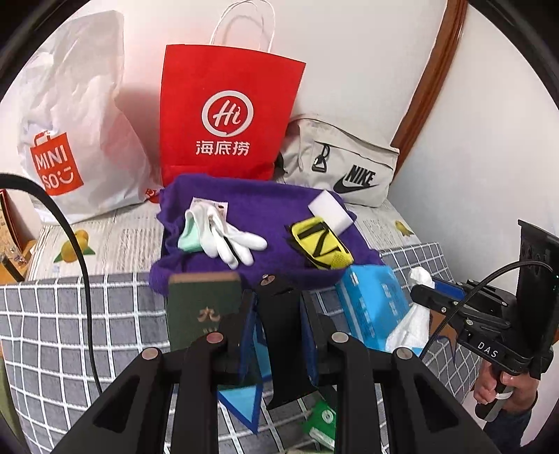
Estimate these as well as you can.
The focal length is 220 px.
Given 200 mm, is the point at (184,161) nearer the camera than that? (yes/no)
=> no
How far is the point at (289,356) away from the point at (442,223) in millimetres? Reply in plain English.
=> That's roughly 712 mm.
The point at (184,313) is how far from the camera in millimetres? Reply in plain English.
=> Estimated at 179 mm.
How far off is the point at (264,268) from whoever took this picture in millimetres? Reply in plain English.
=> 304 mm or so.
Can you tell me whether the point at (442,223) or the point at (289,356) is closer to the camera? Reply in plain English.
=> Should be the point at (289,356).
